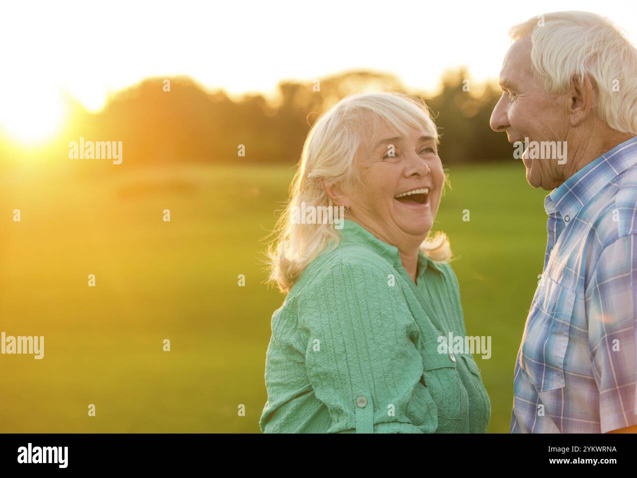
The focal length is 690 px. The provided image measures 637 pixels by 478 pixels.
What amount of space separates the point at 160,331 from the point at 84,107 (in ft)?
81.0

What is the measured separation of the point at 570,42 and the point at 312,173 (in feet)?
4.00

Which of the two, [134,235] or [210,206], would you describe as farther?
[210,206]

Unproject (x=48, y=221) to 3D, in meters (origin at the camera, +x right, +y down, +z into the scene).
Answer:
(-15.04, -1.00, 38.28)

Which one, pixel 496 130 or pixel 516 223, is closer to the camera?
pixel 496 130

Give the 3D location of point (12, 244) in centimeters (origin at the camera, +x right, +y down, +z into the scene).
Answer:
(-1445, 26, 3241)

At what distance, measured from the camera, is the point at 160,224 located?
119ft

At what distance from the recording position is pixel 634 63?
2.73 meters

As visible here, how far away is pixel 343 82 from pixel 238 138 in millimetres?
11913

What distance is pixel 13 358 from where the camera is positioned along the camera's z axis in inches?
581

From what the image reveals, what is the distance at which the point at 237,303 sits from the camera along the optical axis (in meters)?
17.4

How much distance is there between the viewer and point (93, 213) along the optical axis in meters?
39.9

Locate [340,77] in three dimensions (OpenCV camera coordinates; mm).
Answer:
(1150, -8565, 36409)

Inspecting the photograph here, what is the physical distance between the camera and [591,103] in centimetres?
273

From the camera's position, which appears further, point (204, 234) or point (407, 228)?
point (204, 234)

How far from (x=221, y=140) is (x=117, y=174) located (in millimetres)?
7657

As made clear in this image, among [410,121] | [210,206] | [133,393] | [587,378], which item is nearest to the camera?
[587,378]

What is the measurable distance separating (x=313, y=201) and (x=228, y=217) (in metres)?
36.2

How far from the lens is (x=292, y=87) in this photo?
40.6 m

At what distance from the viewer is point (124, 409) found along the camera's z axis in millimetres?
9760

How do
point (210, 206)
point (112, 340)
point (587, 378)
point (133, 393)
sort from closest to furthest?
point (587, 378) → point (133, 393) → point (112, 340) → point (210, 206)

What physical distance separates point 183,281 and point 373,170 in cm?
1925

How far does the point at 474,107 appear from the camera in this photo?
1535 inches
